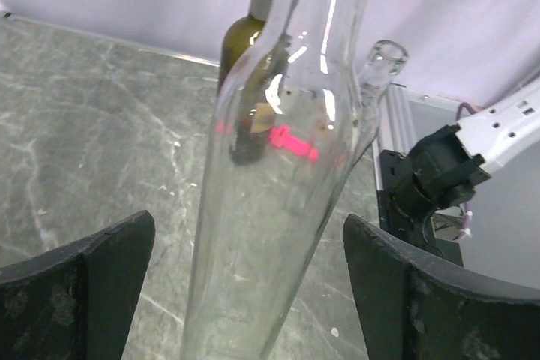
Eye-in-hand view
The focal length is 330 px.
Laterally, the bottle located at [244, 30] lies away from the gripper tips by 1.2 cm left.
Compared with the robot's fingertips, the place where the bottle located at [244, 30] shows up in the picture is higher.
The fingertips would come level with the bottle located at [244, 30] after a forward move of 23.9 cm.
